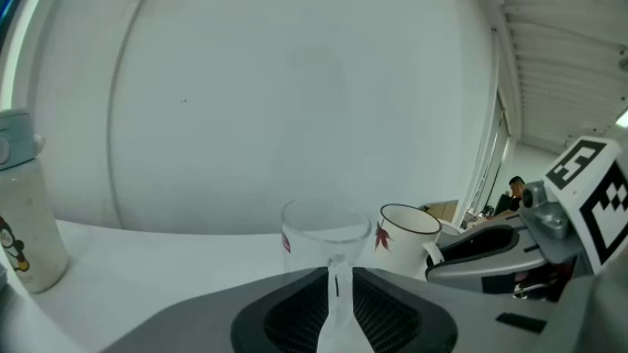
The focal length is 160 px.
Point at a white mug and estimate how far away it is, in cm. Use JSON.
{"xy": [406, 233], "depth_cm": 14.4}
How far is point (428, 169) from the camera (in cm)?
70.1
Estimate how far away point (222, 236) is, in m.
0.227
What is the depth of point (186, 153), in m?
0.250
